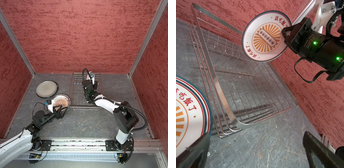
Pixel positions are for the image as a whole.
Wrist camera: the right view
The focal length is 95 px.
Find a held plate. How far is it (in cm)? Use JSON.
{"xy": [266, 36], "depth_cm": 33.8}
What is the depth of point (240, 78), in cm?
42.0
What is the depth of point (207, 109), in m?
0.208
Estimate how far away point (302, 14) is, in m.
0.738
